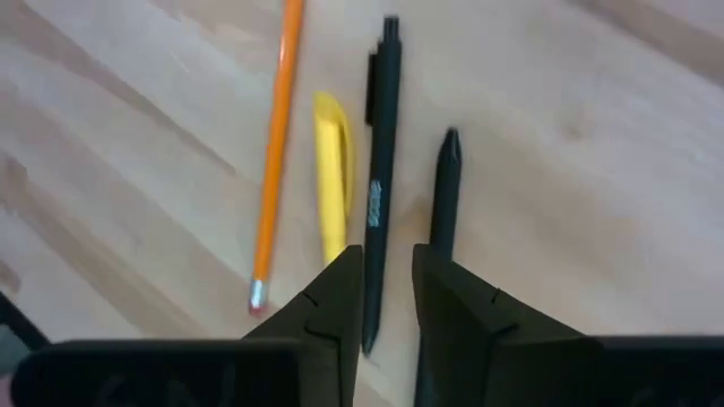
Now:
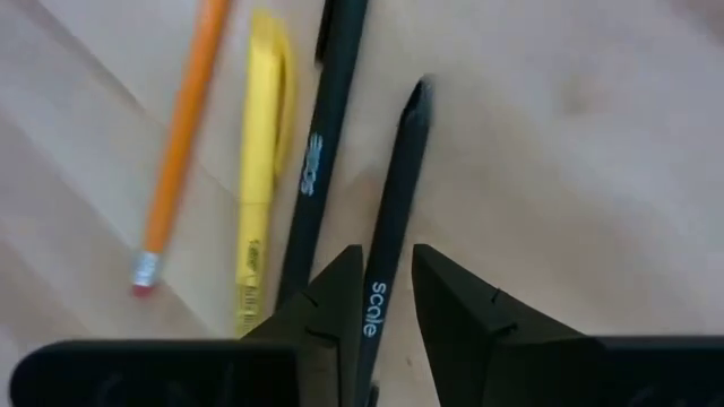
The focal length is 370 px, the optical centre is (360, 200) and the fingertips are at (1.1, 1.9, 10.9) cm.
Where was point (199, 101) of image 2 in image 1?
[280, 161]
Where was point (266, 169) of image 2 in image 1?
[340, 210]
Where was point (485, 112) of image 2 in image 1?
[506, 146]
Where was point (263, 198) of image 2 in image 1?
[338, 231]
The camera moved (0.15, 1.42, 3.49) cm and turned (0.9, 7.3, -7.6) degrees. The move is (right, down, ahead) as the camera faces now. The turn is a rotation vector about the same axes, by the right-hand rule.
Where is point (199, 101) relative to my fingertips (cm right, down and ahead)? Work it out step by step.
In image 1: (280, 161)
Lens distortion: small
With the camera's turn undone = (280, 161) rotated by (-0.9, -7.3, 7.6) degrees = (235, 152)
Parallax in y = 152 − 101 = 51 px
Pixels from centre = 152 − 200 = -48 px
Depth = (focal length × move down − pixels from centre × move ahead) ÷ parallax = (370 × 1.42 − (-48) × 3.49) ÷ 51 = (525.4 − (-167.52)) ÷ 51 = 692.92 ÷ 51 = 13.6 cm
Right of the camera = (x − centre x) × depth ÷ focal length = (199 − 360) × 13.6 ÷ 370 = -5.9 cm
Down from the camera = (y − centre y) × depth ÷ focal length = (101 − 200) × 13.6 ÷ 370 = -3.6 cm
From the fingertips = (right, down, depth) − fingertips = (-5.9, -3.6, 13.6) − (1.1, 1.9, 10.9) = (-7.0, -5.5, 2.7) cm
Between the fingers? no
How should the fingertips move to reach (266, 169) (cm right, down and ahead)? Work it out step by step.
In image 1: (340, 210)
Lens distortion: small
With the camera's turn undone = (340, 210) rotated by (-0.9, -7.3, 7.6) degrees = (291, 210)
Parallax in y = 210 − 169 = 41 px
Pixels from centre = 210 − 200 = 10 px
Depth = (focal length × move down − pixels from centre × move ahead) ÷ parallax = (370 × 1.42 − 10 × 3.49) ÷ 41 = (525.4 − 34.9) ÷ 41 = 490.5 ÷ 41 = 12.0 cm
Right of the camera = (x − centre x) × depth ÷ focal length = (266 − 360) × 12.0 ÷ 370 = -3.0 cm
Down from the camera = (y − centre y) × depth ÷ focal length = (169 − 200) × 12.0 ÷ 370 = -1.0 cm
From the fingertips = (right, down, depth) − fingertips = (-3.0, -1.0, 12.0) − (1.1, 1.9, 10.9) = (-4.1, -2.9, 1.1) cm
Between the fingers? no
